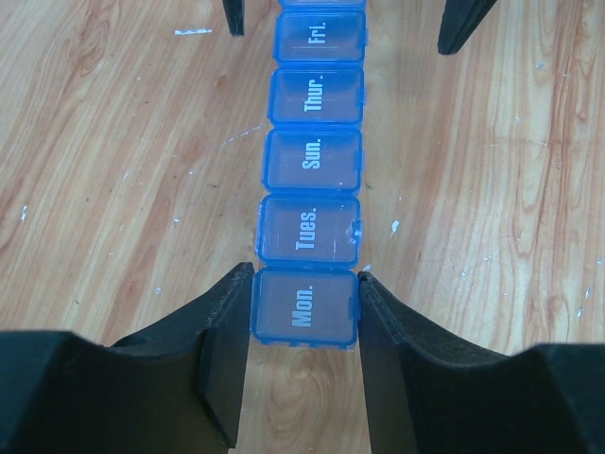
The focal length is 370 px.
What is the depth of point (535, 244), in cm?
18.0
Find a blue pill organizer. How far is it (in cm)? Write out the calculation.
Position in the image: (324, 96)
Opposite edges: (269, 96), (364, 96)
Size in the image = 364 - 269 = 95 px
True size ~ 3.9 cm
Distance = focal length * true size / size in the image = 370 * 3.9 / 95 = 15.2 cm
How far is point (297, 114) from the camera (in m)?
0.150
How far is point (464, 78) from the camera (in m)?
0.211
